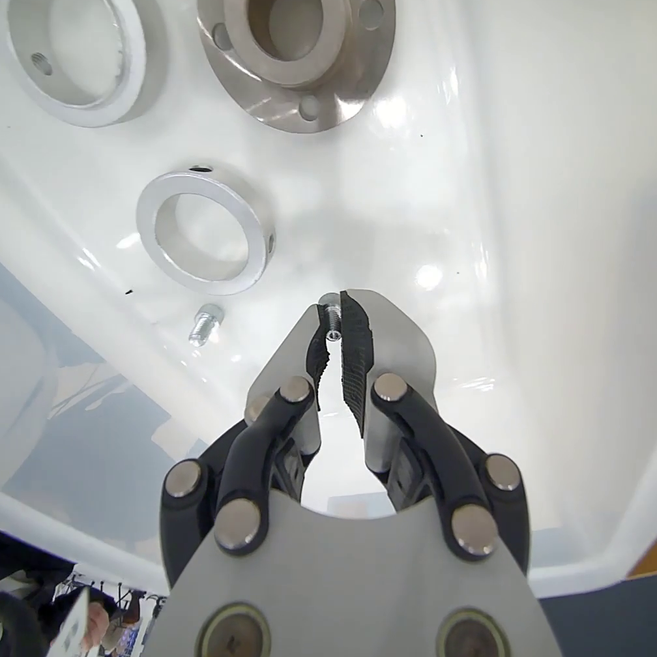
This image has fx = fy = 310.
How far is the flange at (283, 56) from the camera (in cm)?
9.1
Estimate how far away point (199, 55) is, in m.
0.094
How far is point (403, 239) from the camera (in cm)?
13.2
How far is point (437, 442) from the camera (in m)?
0.073
